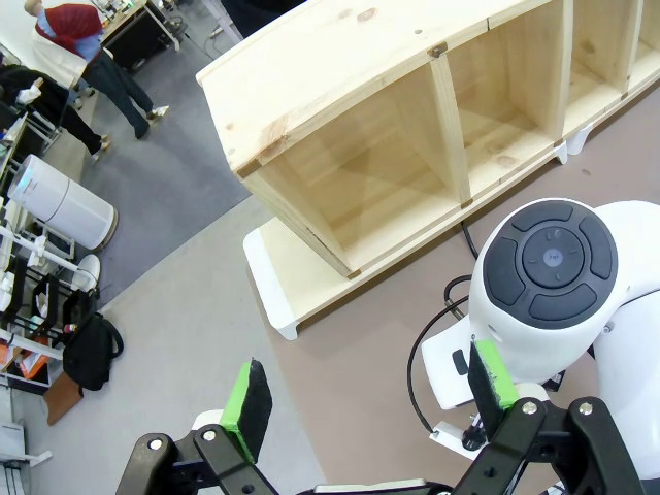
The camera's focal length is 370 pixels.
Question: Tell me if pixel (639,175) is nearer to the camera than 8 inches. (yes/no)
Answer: No.

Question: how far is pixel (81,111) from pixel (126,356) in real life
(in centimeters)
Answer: 383.0 centimeters.

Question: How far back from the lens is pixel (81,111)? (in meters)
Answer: 3.916 meters.

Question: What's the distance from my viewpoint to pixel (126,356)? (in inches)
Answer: 73.1 inches.

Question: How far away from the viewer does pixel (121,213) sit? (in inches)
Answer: 95.8 inches.

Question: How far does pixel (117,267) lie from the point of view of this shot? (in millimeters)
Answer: 2208 millimeters.

